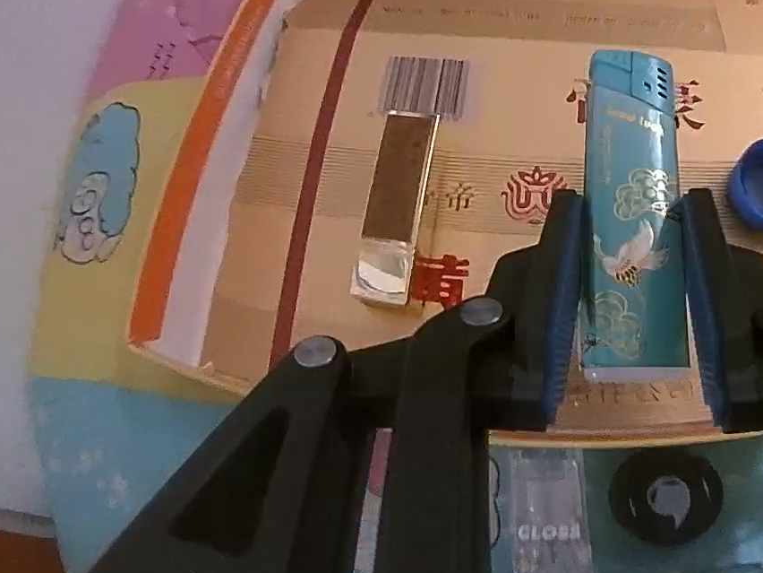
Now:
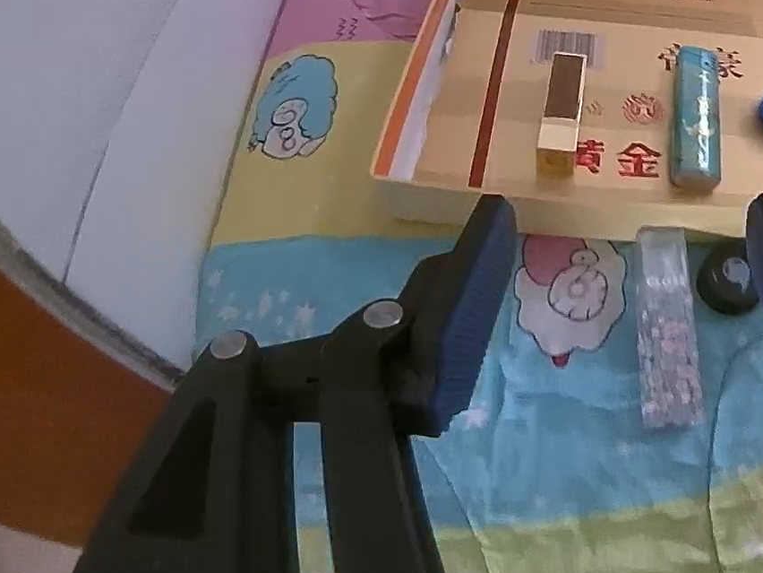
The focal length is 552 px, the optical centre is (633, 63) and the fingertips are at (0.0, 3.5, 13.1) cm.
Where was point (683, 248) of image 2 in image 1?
[578, 476]
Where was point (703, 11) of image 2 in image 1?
[645, 9]
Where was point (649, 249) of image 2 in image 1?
[522, 482]
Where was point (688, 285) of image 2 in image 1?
[585, 532]
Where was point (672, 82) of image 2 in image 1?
[586, 143]
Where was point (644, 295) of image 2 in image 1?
[514, 550]
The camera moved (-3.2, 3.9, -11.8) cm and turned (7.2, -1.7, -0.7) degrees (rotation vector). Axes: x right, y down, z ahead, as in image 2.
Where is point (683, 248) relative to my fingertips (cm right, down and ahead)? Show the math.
In image 1: (578, 476)
Lens distortion: too large to triangulate
Depth ≈ 21.1 cm
Right of the camera ≈ 2.0 cm
Down from the camera ≈ 7.4 cm
From the fingertips = (right, down, depth) - fingertips = (2.0, 7.4, 21.1) - (0.0, 3.5, 13.1) = (2.0, 3.9, 8.0) cm
Would closing now pinch that exact spot? no
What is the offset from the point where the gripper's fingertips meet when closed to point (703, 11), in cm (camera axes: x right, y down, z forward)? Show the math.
In image 1: (645, 9)
Lens distortion: small
Without the rotation = (645, 9) rotated by (-7.2, 1.7, 0.7) degrees = (662, 79)
Parallax in y = 79 - 11 = 68 px
Pixels from centre = 79 - 63 = 16 px
Depth = (focal length * move down - pixels from centre * move ahead) / parallax = (552 * 3.9 - 16 * (-11.8)) / 68 = (2152.8 - (-188.8)) / 68 = 2341.6 / 68 = 34.4 cm
Right of the camera = (x - centre x) * depth / focal length = (703 - 633) * 34.4 / 552 = 4.4 cm
Down from the camera = (y - centre y) * depth / focal length = (11 - 63) * 34.4 / 552 = -3.2 cm
From the fingertips = (right, down, depth) - fingertips = (4.4, -3.2, 34.4) - (0.0, 3.5, 13.1) = (4.4, -6.7, 21.3) cm
Would closing now pinch that exact spot? no
